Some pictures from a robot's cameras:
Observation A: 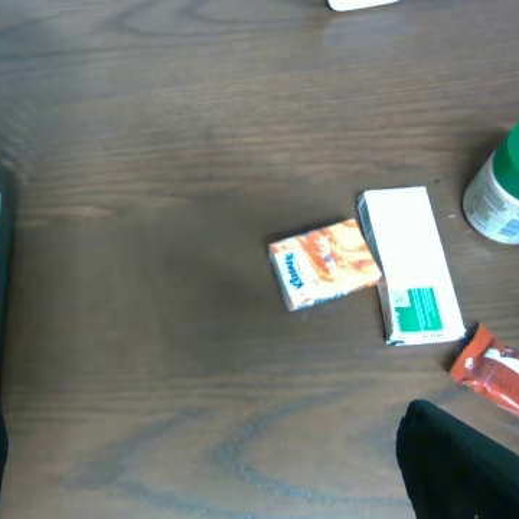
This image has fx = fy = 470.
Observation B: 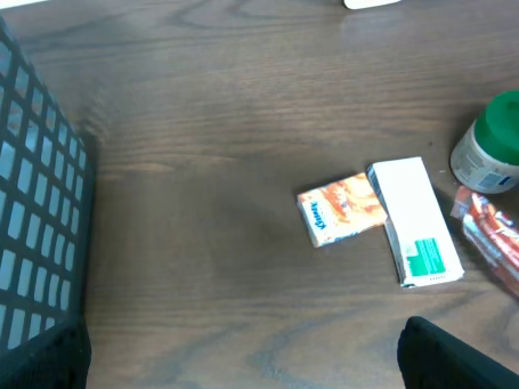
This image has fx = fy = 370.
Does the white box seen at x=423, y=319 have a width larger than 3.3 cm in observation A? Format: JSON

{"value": true}

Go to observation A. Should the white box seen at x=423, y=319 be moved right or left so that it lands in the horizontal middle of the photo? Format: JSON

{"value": "left"}

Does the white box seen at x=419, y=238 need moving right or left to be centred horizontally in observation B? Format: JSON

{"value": "left"}

